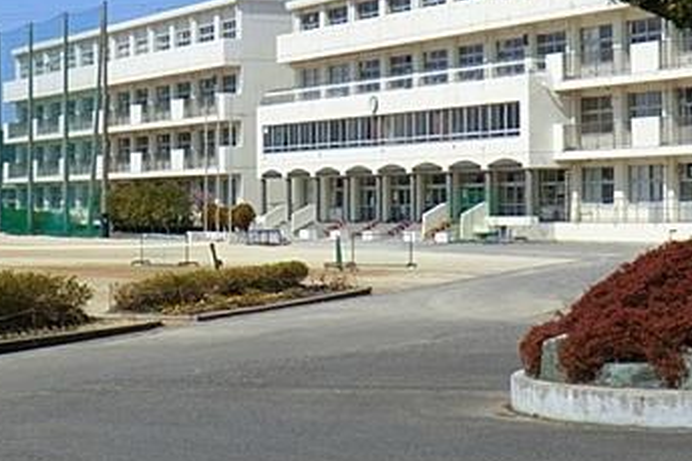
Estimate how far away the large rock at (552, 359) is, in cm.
1334.4
